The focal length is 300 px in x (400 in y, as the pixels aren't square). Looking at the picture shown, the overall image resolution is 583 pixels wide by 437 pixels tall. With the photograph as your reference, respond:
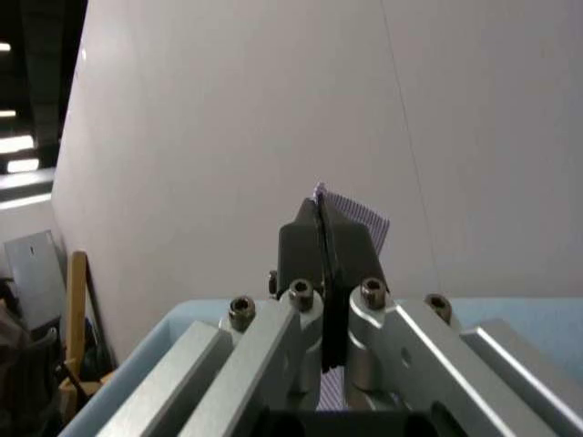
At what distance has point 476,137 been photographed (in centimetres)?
46.0

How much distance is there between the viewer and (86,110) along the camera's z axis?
2.157 m

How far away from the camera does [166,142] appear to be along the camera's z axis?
1292 mm

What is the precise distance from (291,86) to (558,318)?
0.608 metres

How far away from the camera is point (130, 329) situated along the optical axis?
7.640 feet

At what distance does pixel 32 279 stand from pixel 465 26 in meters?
4.940

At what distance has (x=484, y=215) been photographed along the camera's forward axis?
474 mm

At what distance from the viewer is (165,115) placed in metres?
1.253

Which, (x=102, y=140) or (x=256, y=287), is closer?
(x=256, y=287)

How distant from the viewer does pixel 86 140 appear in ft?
7.626

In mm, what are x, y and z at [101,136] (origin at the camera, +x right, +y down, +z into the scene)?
(-1269, -427, 1995)

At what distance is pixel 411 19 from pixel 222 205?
2.451ft

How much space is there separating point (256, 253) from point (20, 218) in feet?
15.563

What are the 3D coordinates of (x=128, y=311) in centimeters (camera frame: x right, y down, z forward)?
(-122.4, 52.9, 225.7)

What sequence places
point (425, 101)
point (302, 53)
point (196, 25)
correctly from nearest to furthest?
point (425, 101) < point (302, 53) < point (196, 25)

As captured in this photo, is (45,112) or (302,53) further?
(45,112)

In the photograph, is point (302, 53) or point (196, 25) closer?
point (302, 53)

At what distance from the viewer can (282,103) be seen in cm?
76.9

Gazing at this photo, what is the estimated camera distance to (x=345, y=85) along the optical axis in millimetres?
629

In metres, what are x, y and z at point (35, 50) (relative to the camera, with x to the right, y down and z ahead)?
(-3.156, -1.589, 3.671)

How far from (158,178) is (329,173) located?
1.013m

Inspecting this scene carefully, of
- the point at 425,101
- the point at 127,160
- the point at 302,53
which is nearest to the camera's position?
the point at 425,101

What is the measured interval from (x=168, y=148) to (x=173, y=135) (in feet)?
0.264
